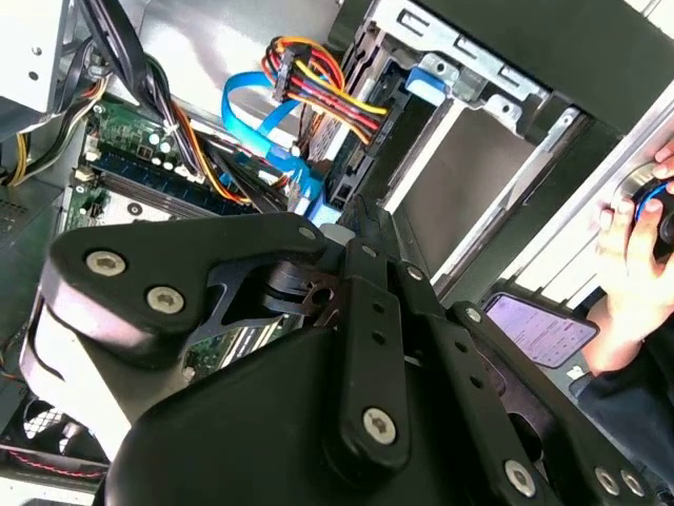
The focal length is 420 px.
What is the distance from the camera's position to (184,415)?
62 millimetres

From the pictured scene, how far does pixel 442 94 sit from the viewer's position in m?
0.17

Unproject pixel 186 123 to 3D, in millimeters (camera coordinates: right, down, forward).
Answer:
(-95, -80, 266)

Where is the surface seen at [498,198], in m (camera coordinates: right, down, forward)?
(0.077, -0.024, 0.196)

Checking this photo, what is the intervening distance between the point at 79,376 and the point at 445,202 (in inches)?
9.83

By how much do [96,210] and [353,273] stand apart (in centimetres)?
30.9

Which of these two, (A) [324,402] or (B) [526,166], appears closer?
(A) [324,402]

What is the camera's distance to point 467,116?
0.30m

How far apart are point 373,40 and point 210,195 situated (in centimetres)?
18.1

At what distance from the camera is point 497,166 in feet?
0.79

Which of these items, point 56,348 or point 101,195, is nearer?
point 56,348

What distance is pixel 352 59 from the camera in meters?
0.25

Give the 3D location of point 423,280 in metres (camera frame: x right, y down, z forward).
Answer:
(0.027, 0.010, 0.129)

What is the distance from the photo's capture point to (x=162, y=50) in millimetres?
303

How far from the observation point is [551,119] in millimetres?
174

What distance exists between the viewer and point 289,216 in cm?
12.0

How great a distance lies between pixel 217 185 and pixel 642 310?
43.0 centimetres

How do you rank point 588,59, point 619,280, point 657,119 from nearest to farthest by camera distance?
point 588,59, point 657,119, point 619,280

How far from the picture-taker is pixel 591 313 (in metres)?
0.48

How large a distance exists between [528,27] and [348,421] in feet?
0.50

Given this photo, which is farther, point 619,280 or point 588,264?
point 588,264

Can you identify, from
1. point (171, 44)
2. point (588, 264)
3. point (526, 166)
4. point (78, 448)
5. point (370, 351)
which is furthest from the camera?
point (588, 264)
